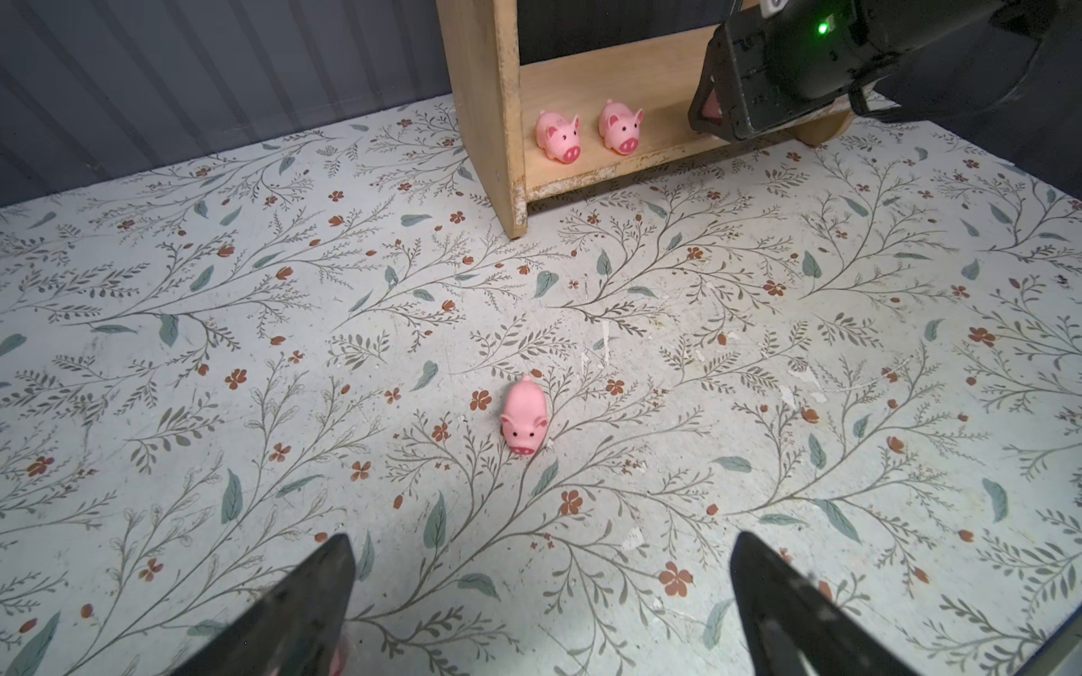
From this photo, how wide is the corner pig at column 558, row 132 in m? 0.039
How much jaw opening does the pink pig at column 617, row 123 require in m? 0.037
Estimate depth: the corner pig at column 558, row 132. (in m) 0.321
